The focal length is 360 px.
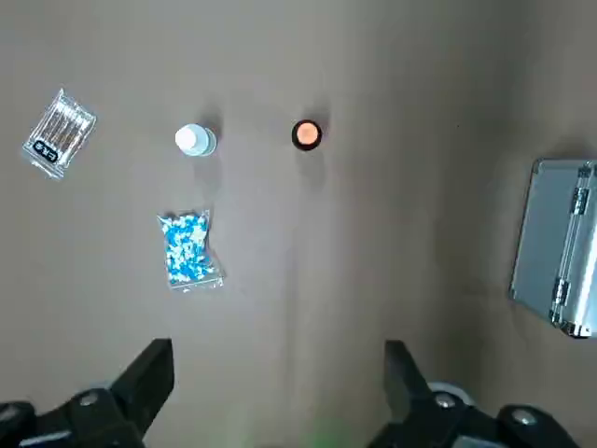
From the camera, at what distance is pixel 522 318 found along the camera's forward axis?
65.5 centimetres

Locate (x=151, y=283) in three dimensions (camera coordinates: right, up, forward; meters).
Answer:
(-0.262, -0.095, 0.636)

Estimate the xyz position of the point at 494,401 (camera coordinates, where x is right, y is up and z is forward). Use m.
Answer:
(0.372, -0.330, 0.685)

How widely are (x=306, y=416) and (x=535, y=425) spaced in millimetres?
677

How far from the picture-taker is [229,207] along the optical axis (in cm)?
61.5

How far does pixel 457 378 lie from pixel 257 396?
377mm

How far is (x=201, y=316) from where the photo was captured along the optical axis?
649 millimetres

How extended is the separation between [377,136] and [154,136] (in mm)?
366

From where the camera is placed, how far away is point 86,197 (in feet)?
1.995

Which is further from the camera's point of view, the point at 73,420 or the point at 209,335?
the point at 209,335

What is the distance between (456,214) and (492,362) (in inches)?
11.57

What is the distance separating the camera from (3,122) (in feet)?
1.917

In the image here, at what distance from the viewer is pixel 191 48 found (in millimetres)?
568

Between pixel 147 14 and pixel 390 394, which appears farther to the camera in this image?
pixel 147 14

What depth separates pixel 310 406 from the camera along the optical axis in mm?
683

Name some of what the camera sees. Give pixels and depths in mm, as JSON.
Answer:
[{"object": "cotton swabs", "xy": [57, 131], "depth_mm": 588}]

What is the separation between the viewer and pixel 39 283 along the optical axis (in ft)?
2.079

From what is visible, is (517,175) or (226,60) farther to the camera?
(517,175)
